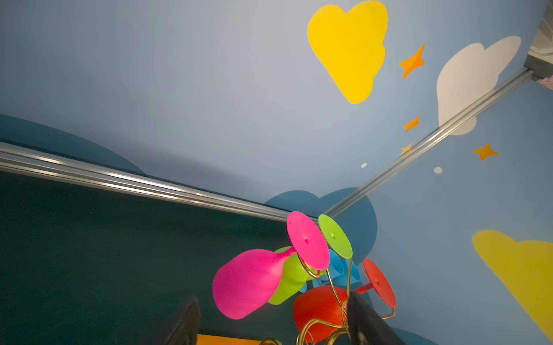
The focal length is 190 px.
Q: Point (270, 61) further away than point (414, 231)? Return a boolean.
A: False
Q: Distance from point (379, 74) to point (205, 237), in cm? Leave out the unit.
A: 58.2
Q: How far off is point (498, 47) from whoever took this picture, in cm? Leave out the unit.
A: 50.6
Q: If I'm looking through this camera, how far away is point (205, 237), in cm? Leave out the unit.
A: 54.9
